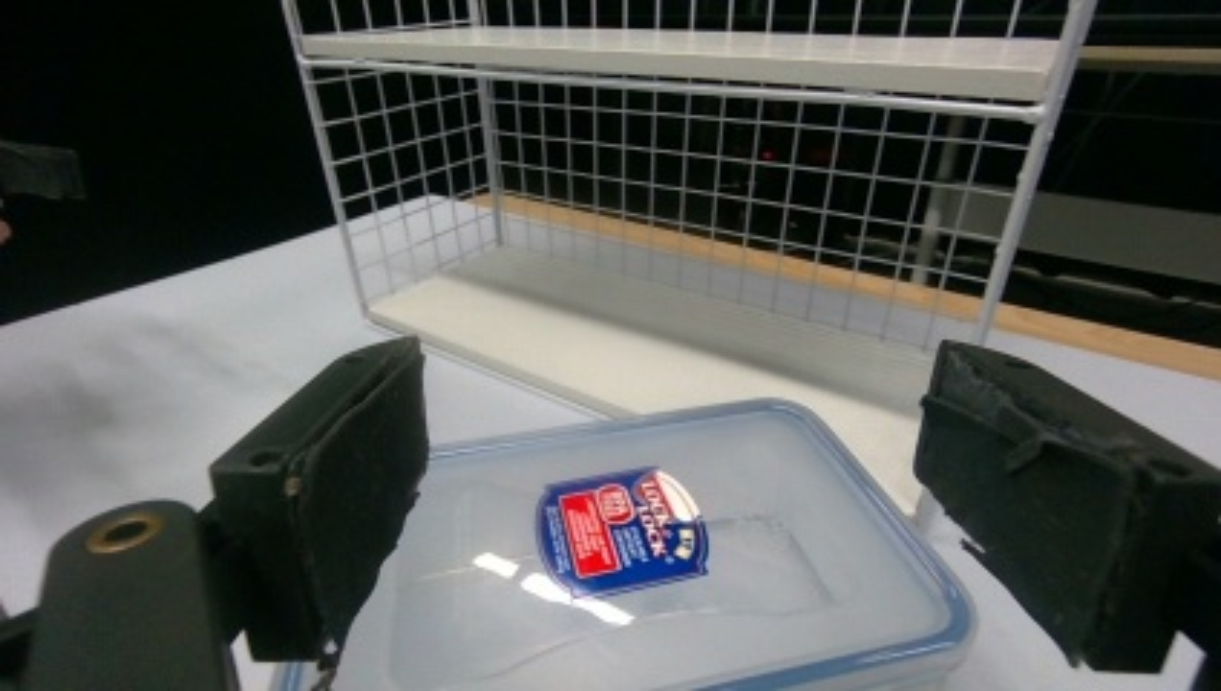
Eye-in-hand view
Edge to edge, the red-and-blue label spans five centimetres.
Taking depth into account, the container at (x=675, y=551) and the red-and-blue label at (x=620, y=525) are two centimetres apart.
